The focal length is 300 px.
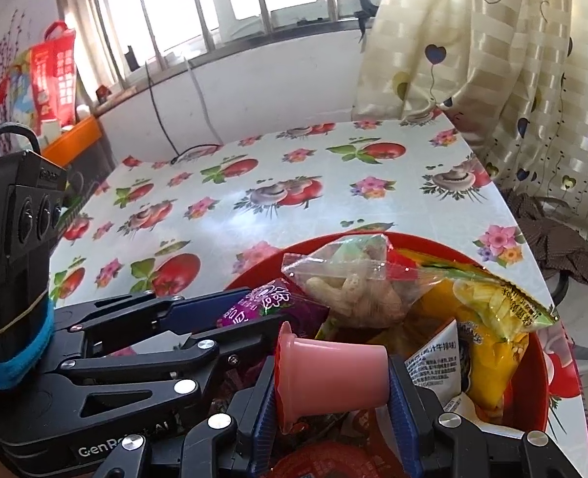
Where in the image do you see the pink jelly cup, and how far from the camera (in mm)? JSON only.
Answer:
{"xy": [333, 369], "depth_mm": 91}

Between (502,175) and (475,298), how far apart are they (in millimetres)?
529

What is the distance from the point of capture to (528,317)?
0.106 meters

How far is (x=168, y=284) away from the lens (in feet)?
0.953

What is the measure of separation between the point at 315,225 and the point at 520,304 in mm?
212

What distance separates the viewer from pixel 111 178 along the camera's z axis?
1.896 ft

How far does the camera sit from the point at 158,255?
338 mm

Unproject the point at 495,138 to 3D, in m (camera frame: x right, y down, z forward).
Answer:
(0.376, -0.212, 0.467)

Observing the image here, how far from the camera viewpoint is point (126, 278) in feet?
1.061

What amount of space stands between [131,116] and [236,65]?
0.998ft

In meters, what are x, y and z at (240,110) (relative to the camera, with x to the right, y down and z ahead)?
(-0.120, -0.277, 0.602)

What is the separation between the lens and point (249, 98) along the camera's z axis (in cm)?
58.2

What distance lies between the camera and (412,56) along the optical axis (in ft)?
1.408

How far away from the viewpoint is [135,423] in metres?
0.076

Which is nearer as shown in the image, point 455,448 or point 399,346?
point 455,448

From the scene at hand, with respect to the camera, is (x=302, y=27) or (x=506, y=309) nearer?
(x=506, y=309)

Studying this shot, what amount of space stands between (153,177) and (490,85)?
624 mm

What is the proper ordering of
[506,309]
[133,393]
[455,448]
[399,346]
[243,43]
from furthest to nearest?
[243,43] > [399,346] > [506,309] > [133,393] > [455,448]
